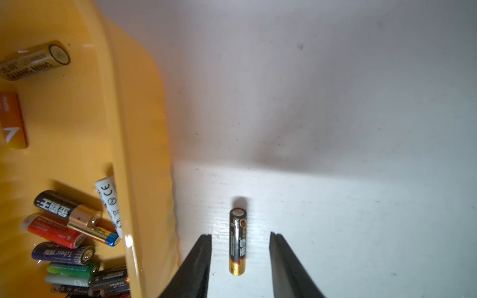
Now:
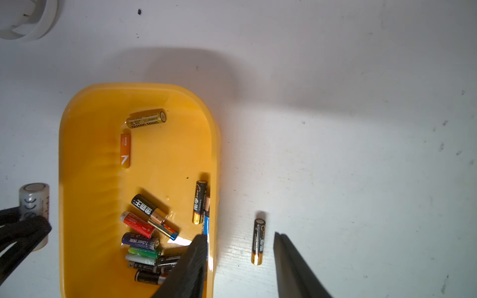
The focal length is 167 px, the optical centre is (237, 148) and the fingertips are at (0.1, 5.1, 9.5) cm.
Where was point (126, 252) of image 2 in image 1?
[45, 272]
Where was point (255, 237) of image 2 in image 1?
[231, 236]
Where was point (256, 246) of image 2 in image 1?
[234, 250]
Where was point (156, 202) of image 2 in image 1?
[79, 196]
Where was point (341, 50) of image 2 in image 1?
out of view
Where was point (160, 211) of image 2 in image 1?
[86, 209]
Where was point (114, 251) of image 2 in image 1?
[27, 273]
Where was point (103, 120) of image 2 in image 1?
out of view
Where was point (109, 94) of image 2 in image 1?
out of view
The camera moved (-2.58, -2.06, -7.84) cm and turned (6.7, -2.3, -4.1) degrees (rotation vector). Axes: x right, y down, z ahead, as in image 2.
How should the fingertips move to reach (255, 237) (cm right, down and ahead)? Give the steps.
Match in image 1: (231, 236)
Lens distortion: small
Corrected for the turn = (231, 236) rotated by (-6.7, 2.3, 4.1) degrees = (230, 262)
Parallax in x = 230 - 255 = -25 px
Pixels from centre = 230 - 237 = -7 px
Depth = (focal length * move right - pixels from centre * move ahead) / parallax = (167 * (-2.58) - (-7) * (-7.84)) / (-25) = (-430.86 - 54.88) / (-25) = -485.74 / (-25) = 19.4 cm
Right of the camera ≈ 2.0 cm
Down from the camera ≈ 9.6 cm
Offset = (right, down, depth) - fingertips = (2.0, 9.6, 19.4) - (0.1, 5.1, 9.5) = (1.9, 4.5, 9.9) cm
If I closed now, would that point be between the fingertips? no
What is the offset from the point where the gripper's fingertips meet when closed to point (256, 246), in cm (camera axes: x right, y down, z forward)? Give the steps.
Match in image 1: (234, 250)
Lens distortion: small
Corrected for the turn = (234, 250) rotated by (-6.7, 2.3, 4.1) degrees = (232, 279)
Parallax in y = 279 - 246 = 33 px
Pixels from centre = 279 - 148 = 131 px
Depth = (focal length * move down - pixels from centre * move ahead) / parallax = (167 * (-2.06) - 131 * (-7.84)) / 33 = (-344.02 - (-1027.04)) / 33 = 683.02 / 33 = 20.7 cm
Right of the camera ≈ 2.3 cm
Down from the camera ≈ 11.3 cm
Offset = (right, down, depth) - fingertips = (2.3, 11.3, 20.7) - (0.1, 5.1, 9.5) = (2.2, 6.2, 11.2) cm
If I closed now, would that point be between the fingertips? no
